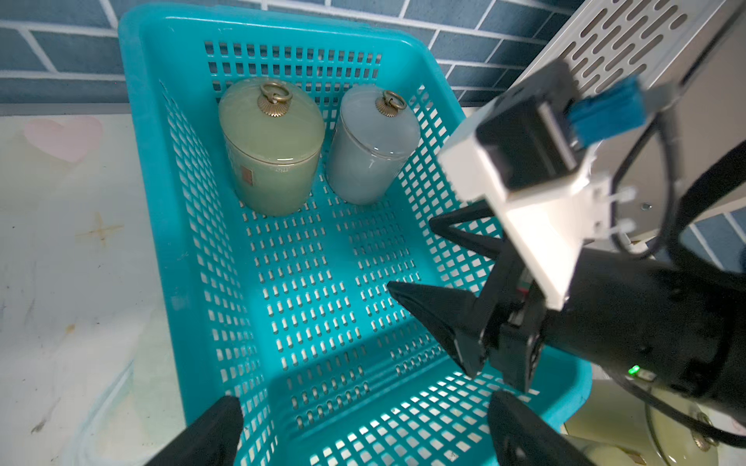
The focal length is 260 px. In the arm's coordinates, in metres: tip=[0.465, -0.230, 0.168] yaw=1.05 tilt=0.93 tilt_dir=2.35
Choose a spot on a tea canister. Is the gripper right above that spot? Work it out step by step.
Tea canister: pixel (270, 115)
Spot straight below the gripper: (306, 382)
Offset right in the image ≈ -0.056 m
Offset up in the image ≈ 0.176 m
Image right, in the arm's axes = (cos(yaw), sin(yaw)) = (cos(1.05), sin(1.05)) = (0.498, 0.867)
Image up, in the arm's axes = (-sin(yaw), cos(yaw)) = (-0.867, 0.498)
Move = offset right × image right + offset up × image up = -0.056 × (0.498, 0.867) + 0.176 × (-0.867, 0.498) = (-0.180, 0.039) m
Target = tip + move = (0.465, -0.230) + (-0.180, 0.039) = (0.285, -0.191) m
Length of the move = √((-0.180)² + 0.039²) = 0.184 m
Lined up (within 0.02 m)? 0.184 ≥ 0.02, so no
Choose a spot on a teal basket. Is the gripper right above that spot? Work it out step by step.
Teal basket: pixel (293, 334)
Spot straight below the gripper: (306, 382)
Offset right in the image ≈ -0.015 m
Offset up in the image ≈ 0.038 m
Image right, in the arm's axes = (cos(yaw), sin(yaw)) = (cos(1.05), sin(1.05)) = (0.498, 0.867)
Image up, in the arm's axes = (-sin(yaw), cos(yaw)) = (-0.867, 0.498)
Move = offset right × image right + offset up × image up = -0.015 × (0.498, 0.867) + 0.038 × (-0.867, 0.498) = (-0.040, 0.006) m
Target = tip + move = (0.465, -0.230) + (-0.040, 0.006) = (0.425, -0.224) m
Length of the move = √((-0.040)² + 0.006²) = 0.040 m
Lined up (within 0.02 m)? 0.040 ≥ 0.02, so no
